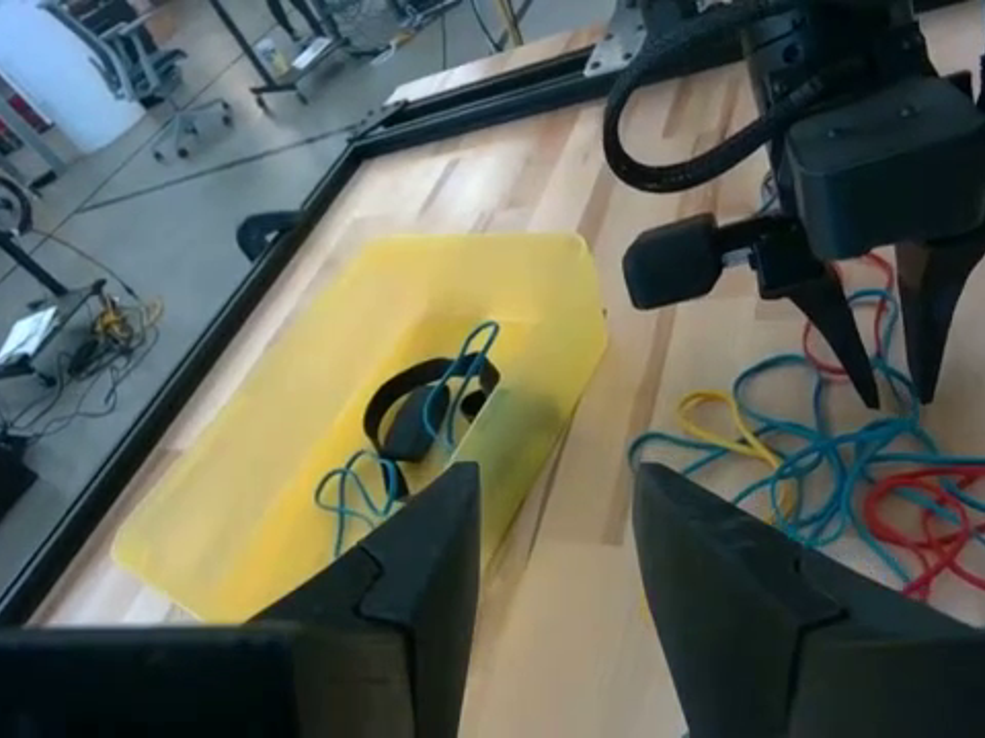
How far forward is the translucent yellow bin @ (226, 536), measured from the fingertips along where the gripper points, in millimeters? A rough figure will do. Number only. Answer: 248
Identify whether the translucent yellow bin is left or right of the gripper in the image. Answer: left
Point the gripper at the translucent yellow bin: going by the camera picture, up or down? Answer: down
